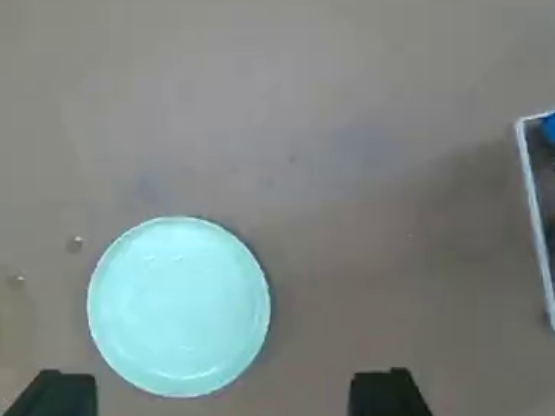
the pale mint-green IKEA plate at pixel 179,306 real width (centimetres) = 19
the small metal rack at pixel 538,227 to the brown table at pixel 275,23 dist (centimetres) = 34
the small metal rack at pixel 538,227 z-depth (centimetres) = 60
